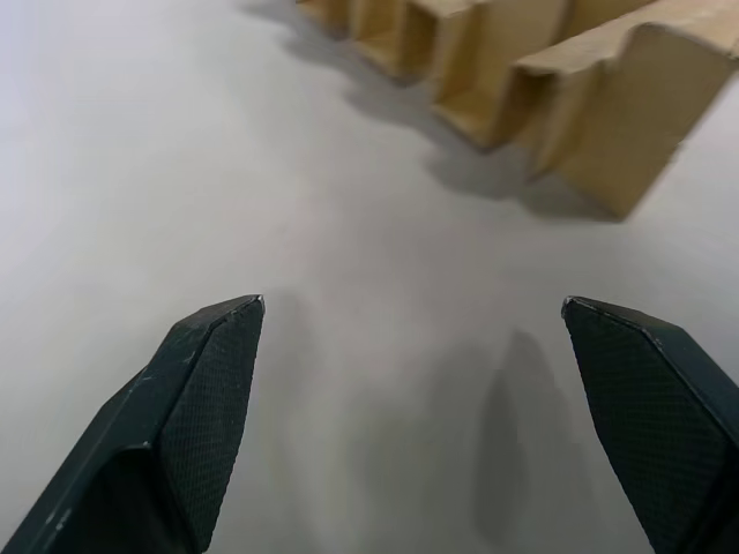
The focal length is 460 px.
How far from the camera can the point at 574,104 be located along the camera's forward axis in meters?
0.122

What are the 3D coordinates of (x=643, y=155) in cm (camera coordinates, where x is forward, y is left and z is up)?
(12.1, -7.3, 3.4)

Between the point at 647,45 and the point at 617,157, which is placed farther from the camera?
the point at 617,157

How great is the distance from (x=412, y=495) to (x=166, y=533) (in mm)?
47

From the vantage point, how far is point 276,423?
0.098 m

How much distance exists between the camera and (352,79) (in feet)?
0.597

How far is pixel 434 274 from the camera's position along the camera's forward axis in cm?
12.4

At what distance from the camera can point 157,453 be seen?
2.22 inches

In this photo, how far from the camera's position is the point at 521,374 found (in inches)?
4.20

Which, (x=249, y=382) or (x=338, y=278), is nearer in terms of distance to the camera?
(x=249, y=382)

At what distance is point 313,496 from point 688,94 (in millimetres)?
122

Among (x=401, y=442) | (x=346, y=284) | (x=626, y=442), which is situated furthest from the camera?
(x=346, y=284)

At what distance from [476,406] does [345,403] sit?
0.029 metres

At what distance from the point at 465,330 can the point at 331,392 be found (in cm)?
3.7

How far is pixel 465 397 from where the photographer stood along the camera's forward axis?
0.339ft

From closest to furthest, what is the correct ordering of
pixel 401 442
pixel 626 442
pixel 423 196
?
pixel 626 442 → pixel 401 442 → pixel 423 196

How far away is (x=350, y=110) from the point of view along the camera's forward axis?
17.0 centimetres

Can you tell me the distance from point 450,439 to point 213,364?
0.175 feet

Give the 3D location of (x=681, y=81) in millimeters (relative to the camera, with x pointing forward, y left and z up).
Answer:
(104, -72, 47)

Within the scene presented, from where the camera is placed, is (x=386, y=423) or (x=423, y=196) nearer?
(x=386, y=423)

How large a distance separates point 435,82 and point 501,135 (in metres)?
0.028

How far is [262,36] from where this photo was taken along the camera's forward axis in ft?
0.653

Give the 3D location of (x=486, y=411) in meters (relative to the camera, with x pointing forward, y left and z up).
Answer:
(0.101, -0.026, -0.029)
